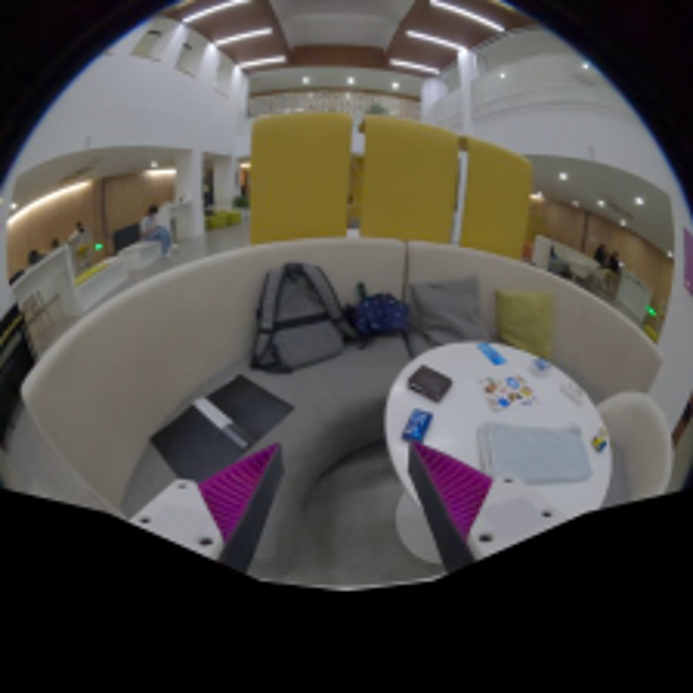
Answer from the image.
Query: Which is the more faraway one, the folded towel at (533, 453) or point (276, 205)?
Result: It would be point (276, 205).
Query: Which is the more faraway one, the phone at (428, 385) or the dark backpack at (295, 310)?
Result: It would be the dark backpack.
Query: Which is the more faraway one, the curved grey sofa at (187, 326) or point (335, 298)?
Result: It would be point (335, 298).
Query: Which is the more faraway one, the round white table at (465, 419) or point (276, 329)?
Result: It would be point (276, 329).
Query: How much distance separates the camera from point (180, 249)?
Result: About 419.9 cm.
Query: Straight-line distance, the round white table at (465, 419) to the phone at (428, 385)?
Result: Roughly 14.5 cm in a straight line.
